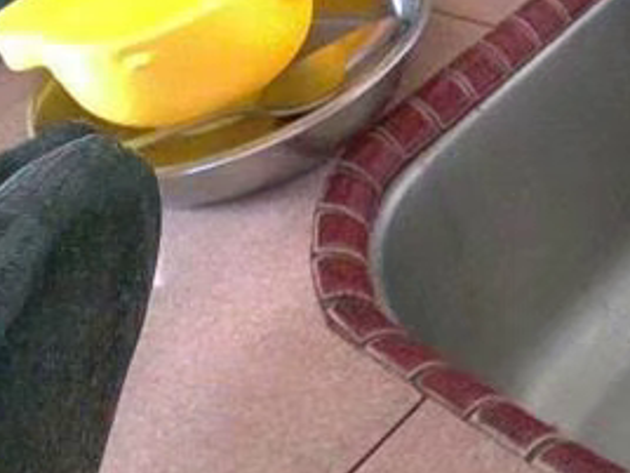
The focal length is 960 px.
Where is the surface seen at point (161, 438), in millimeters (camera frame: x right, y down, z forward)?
(-40, 52, 260)

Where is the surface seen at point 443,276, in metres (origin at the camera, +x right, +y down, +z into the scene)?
(0.047, 0.014, 0.349)

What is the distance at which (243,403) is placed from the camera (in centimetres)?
25.9

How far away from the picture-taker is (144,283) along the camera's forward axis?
0.099m

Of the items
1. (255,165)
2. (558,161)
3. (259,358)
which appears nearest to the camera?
(259,358)

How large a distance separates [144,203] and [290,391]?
0.165 metres

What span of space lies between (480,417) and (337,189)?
107 mm

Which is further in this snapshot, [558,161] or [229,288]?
[558,161]

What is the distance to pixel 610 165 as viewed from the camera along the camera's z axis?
0.404 metres

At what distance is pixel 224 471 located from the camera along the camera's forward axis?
0.803 feet

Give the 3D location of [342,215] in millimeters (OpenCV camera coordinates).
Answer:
(9, -7, 307)

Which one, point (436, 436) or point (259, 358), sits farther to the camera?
point (259, 358)

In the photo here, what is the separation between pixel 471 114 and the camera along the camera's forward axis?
0.342 meters

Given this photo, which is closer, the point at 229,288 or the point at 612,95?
the point at 229,288

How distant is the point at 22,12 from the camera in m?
0.373

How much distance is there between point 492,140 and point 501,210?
0.031m

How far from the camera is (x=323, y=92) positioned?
33.6 cm

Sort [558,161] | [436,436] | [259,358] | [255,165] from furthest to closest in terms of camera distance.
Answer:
[558,161], [255,165], [259,358], [436,436]

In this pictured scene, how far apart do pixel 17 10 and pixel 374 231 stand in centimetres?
17.4

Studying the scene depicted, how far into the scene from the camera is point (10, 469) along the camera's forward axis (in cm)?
7.2

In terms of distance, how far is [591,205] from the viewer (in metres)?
0.405

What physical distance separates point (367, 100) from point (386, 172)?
0.030 meters

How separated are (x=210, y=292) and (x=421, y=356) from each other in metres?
0.075
